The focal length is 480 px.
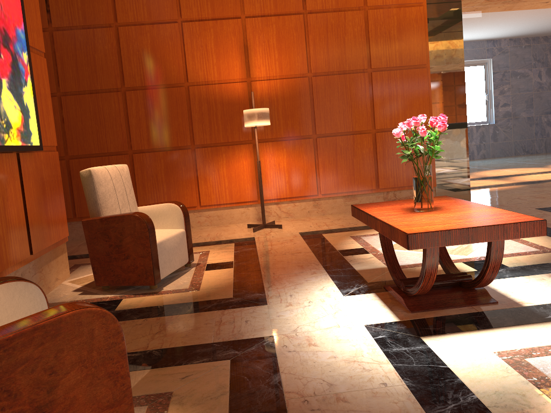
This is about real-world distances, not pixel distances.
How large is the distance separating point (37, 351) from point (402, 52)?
19.5 feet

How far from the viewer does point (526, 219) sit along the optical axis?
2.44 m

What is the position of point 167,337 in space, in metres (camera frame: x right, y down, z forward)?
(-0.61, 0.85, 2.68)

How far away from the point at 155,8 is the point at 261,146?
2.18 metres

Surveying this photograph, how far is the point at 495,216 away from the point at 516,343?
68cm

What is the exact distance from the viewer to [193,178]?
6228 millimetres

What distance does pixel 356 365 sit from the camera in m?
2.17

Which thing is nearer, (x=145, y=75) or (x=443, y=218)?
(x=443, y=218)

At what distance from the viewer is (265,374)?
2155 mm

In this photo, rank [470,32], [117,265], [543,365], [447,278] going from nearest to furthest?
[543,365], [447,278], [117,265], [470,32]

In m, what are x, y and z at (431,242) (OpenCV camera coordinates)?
(0.77, 0.27, 2.36)

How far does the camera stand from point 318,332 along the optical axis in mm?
2570

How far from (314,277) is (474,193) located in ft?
14.9

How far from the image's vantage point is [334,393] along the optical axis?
1943 mm

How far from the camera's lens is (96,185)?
375 centimetres

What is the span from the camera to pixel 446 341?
233cm

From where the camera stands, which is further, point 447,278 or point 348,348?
point 447,278

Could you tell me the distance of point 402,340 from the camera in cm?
238

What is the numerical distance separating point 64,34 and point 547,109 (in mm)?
13680

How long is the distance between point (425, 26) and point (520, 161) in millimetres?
7426

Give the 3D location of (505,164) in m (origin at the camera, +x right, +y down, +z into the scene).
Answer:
(5.69, -0.57, 11.80)

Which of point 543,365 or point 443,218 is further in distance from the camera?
point 443,218

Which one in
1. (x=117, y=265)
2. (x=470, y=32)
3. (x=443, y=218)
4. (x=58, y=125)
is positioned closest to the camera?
(x=443, y=218)
